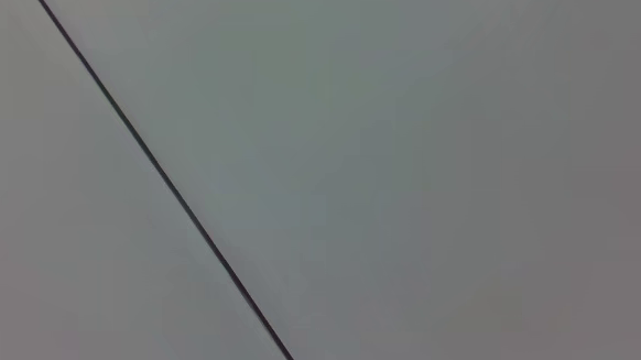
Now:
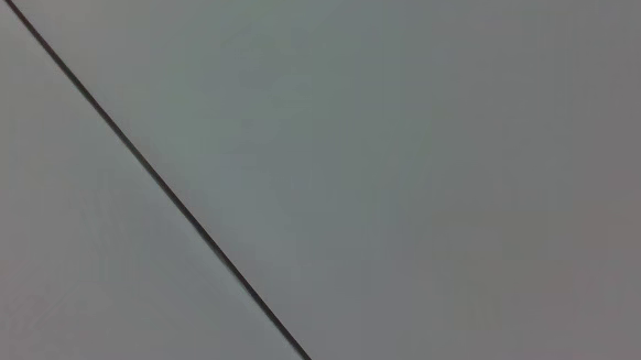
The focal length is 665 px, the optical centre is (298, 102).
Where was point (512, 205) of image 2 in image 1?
[500, 281]
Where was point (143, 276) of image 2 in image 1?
[185, 317]
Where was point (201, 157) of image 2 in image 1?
[241, 219]
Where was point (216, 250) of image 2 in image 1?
[248, 299]
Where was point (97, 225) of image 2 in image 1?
[150, 269]
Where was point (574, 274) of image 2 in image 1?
[549, 345]
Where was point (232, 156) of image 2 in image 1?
[268, 220]
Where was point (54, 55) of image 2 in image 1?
[128, 124]
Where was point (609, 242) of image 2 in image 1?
[580, 320]
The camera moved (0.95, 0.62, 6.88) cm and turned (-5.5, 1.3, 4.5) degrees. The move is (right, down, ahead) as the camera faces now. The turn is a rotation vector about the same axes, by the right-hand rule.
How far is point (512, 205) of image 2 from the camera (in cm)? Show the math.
In image 1: (500, 281)
Lens distortion: small
Without the rotation = (500, 281) rotated by (5.5, -1.3, -4.5) degrees = (490, 198)
Shift in x = 490 - 512 = -22 px
Pixels from centre = 490 - 298 = 192 px
Depth = (focal length * move right - pixels from centre * move ahead) / shift = (665 * 0.95 - 192 * 6.88) / (-22) = (631.75 - 1320.96) / (-22) = -689.21 / (-22) = 31.3 cm
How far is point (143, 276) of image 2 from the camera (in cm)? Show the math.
In image 1: (185, 317)
Lens distortion: small
Without the rotation = (185, 317) rotated by (5.5, -1.3, -4.5) degrees = (187, 258)
Shift in x = 187 - 143 = 44 px
Pixels from centre = 187 - 298 = -111 px
Depth = (focal length * move right - pixels from centre * move ahead) / shift = (665 * 0.95 - (-111) * 6.88) / 44 = (631.75 - (-763.68)) / 44 = 1395.43 / 44 = 31.7 cm
